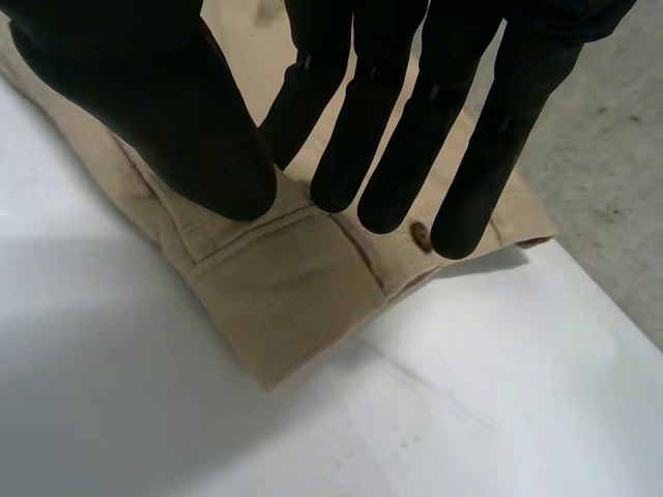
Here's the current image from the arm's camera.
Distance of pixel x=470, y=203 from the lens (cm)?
The camera is 12.0 cm from pixel x=470, y=203.
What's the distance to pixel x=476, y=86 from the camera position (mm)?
That's 633 mm.
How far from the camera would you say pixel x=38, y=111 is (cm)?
Approximately 13.9 cm.
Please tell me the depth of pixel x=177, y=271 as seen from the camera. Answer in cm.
It's 12.4 cm away.
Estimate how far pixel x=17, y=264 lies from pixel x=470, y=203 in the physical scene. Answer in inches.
4.9 in or so.
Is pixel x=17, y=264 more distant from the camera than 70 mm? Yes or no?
yes
